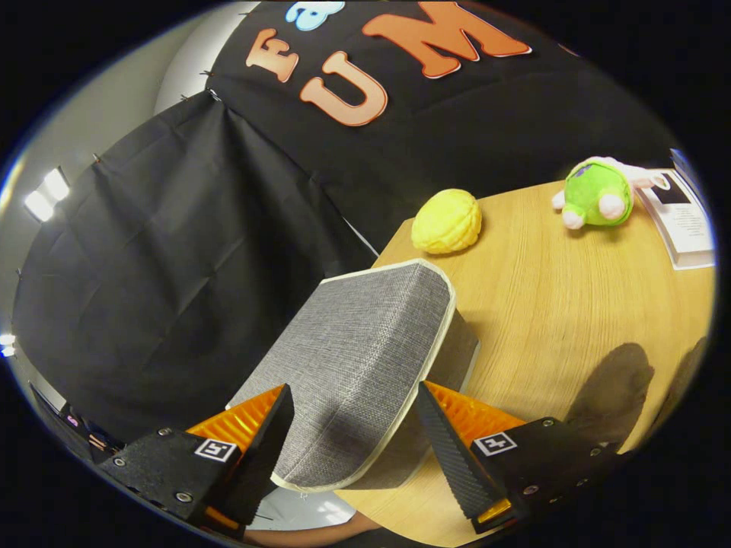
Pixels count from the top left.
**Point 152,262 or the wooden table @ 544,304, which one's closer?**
the wooden table @ 544,304

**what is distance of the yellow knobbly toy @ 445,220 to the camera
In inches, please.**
approximately 18.2in

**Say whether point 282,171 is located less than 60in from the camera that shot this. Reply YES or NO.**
YES

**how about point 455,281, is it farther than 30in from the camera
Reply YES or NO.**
NO

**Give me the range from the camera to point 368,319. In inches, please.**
approximately 8.6in

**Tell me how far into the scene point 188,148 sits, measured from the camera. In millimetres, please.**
approximately 810mm

